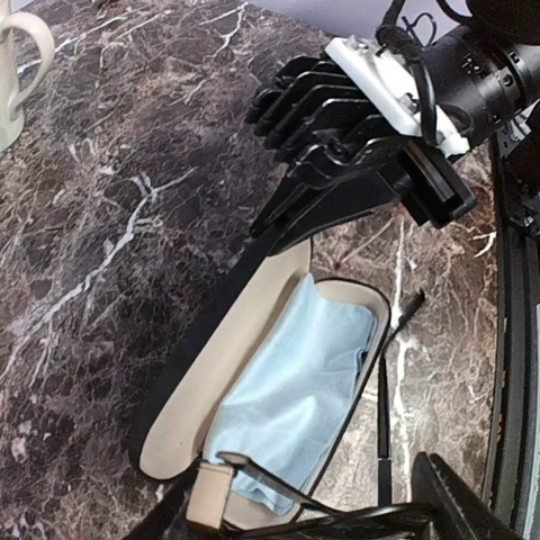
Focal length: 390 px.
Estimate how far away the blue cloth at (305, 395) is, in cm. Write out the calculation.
Actual size ≈ 6.0 cm
Edges: (250, 362), (344, 418)
Size in pixels = √((344 - 250)² + (418 - 362)²) = 109 px
Distance from the camera = focal length × actual size / size in pixels = 390 × 6.0 / 109 = 21.5 cm
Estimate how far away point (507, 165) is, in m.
0.45
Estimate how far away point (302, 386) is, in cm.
21.0
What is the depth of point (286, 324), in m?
0.22
